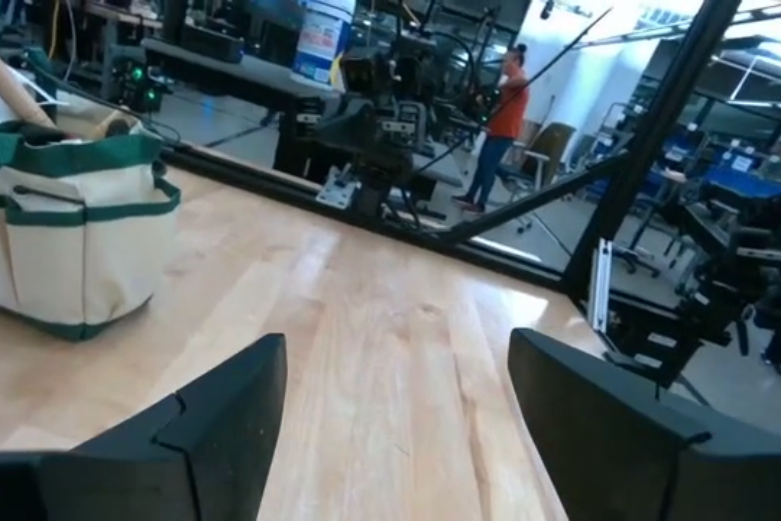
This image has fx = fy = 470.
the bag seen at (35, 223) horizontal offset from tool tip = Left: 19.9 centimetres
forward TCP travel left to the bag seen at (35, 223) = 17.0 centimetres
